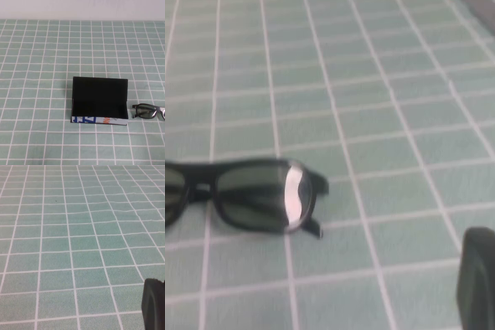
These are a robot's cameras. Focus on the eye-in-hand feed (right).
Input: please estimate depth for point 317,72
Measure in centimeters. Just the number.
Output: 46.1
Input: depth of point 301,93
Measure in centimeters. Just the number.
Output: 43.4
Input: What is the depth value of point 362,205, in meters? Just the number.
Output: 0.326
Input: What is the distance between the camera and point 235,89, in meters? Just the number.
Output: 0.440
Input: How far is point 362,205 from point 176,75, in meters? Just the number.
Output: 0.236
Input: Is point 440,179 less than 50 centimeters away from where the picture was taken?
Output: yes
